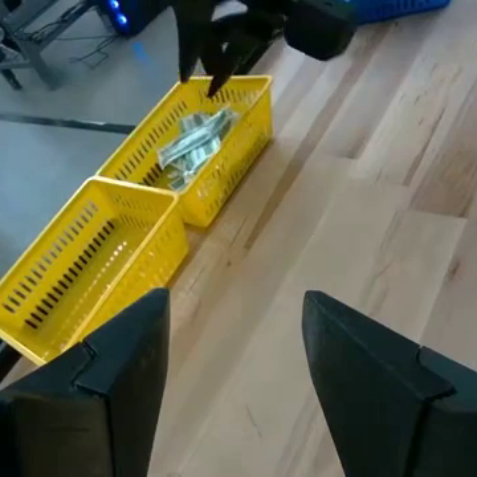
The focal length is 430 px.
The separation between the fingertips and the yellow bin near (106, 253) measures 0.30 m.
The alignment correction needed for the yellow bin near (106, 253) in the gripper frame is 0.10 m to the left and 0.09 m down.
